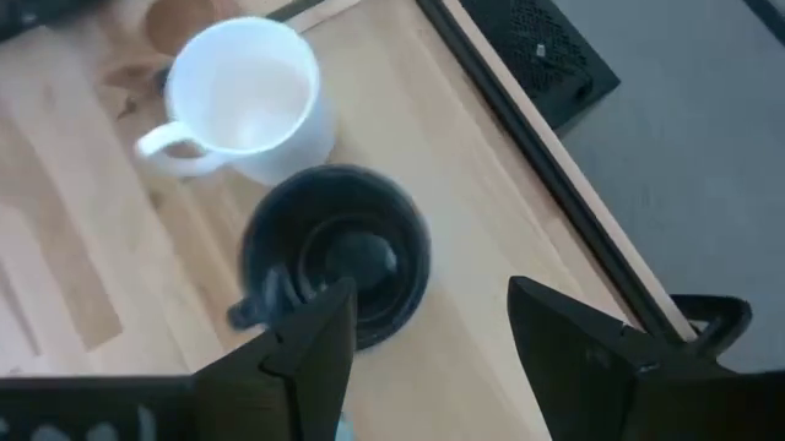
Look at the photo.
1. Calculate the tool-frame translation, excluding approach, that aligns the gripper with the white mug near (247, 98). Measure in mm. Answer in a sentence.
The horizontal and vertical correction to target the white mug near (247, 98) is 97 millimetres to the left and 42 millimetres up.
2. Still short of the white mug near (247, 98) after the jaws advance 90 millimetres straight ahead? Yes or no?
Yes.
